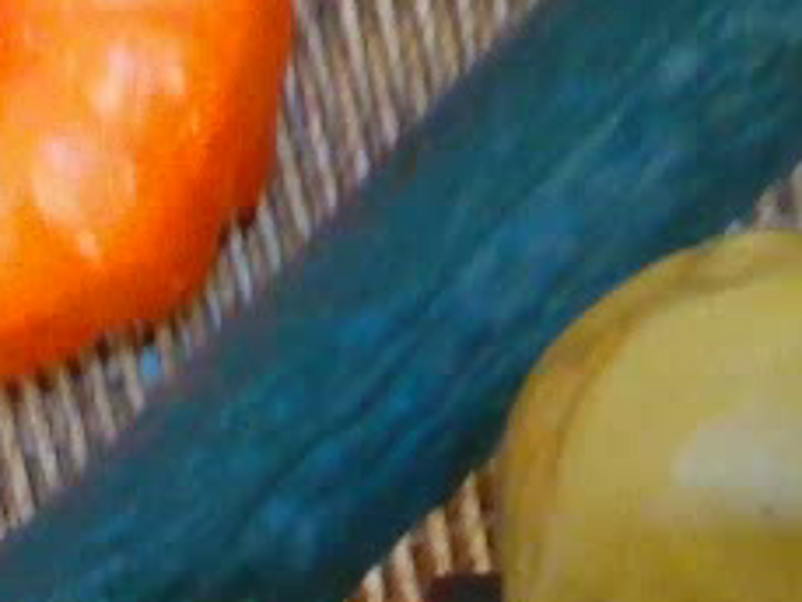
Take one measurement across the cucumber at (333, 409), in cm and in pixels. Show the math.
True span: about 3.3 cm
Edges: (241, 315), (429, 508)
Span in the image = sqrt((429 - 241)^2 + (508 - 315)^2) = 269 px
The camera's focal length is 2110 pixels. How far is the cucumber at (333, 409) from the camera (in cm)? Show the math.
Distance = focal length * true span / span in the image = 2110 * 3.3 / 269 = 25.9 cm
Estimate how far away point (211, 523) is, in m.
0.24
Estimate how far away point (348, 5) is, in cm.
32.2
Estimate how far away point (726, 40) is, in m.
0.26
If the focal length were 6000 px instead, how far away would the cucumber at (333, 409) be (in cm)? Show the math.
Distance = focal length * true span / span in the image = 6000 * 3.3 / 269 = 73.6 cm
